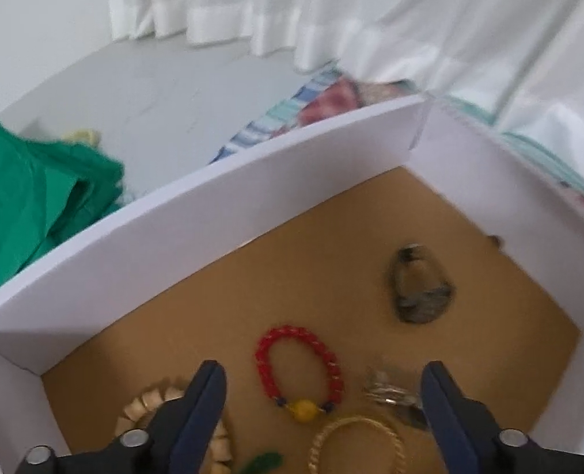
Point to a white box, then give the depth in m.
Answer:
[209,217], 0.260 m

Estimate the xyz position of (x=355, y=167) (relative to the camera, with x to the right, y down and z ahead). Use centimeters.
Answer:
(6.2, -7.0, 34.5)

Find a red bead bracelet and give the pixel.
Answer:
[298, 372]

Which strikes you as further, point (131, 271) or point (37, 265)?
point (131, 271)

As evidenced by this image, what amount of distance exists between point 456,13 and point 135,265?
51.5 cm

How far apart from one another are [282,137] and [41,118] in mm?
506

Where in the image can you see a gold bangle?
(357,463)

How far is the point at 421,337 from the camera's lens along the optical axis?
268 millimetres

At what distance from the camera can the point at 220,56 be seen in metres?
0.610

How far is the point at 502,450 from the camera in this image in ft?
0.195

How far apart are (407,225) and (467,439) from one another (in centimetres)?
29.4

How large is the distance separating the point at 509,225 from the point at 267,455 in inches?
12.29

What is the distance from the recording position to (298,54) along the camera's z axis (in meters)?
0.555

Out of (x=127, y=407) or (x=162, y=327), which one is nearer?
(x=127, y=407)

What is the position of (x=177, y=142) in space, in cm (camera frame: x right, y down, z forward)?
(-14.8, -12.4, 43.1)

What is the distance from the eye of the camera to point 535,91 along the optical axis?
0.404m

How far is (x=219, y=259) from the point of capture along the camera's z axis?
0.303 m

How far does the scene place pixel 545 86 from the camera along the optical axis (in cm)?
39.3

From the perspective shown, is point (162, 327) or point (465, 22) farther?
point (465, 22)

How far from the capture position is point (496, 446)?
0.204 feet

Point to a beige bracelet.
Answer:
[146,403]
